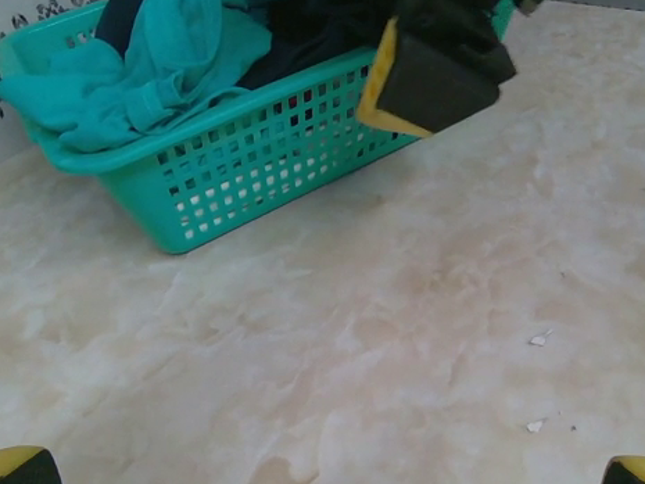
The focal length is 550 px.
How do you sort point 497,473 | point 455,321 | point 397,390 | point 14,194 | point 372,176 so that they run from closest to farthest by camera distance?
1. point 497,473
2. point 397,390
3. point 455,321
4. point 372,176
5. point 14,194

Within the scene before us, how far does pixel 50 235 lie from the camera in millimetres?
418

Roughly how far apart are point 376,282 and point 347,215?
6.8 centimetres

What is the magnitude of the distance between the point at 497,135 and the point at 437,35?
0.719ft

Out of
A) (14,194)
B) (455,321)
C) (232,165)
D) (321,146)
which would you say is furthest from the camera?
(14,194)

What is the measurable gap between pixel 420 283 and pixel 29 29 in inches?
14.71

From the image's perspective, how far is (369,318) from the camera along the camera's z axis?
314mm

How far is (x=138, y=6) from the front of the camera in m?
0.398

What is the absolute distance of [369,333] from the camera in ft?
1.001

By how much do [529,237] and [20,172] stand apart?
434 mm

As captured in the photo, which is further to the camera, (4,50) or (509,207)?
(4,50)

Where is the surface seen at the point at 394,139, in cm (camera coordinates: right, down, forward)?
(5.4, -7.6, 41.4)

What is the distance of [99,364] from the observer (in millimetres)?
315

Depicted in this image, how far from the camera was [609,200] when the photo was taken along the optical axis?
0.359 m

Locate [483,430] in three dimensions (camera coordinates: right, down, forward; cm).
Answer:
(7.6, 9.0, 25.3)

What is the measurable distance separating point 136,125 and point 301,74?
0.317 feet

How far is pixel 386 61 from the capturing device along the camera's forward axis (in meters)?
0.247

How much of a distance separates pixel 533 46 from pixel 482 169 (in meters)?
0.208

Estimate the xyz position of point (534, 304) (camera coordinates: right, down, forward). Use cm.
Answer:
(11.9, 3.5, 30.4)

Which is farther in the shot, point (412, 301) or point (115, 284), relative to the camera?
point (115, 284)

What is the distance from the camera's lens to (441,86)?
0.802ft

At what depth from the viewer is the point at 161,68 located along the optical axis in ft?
1.002
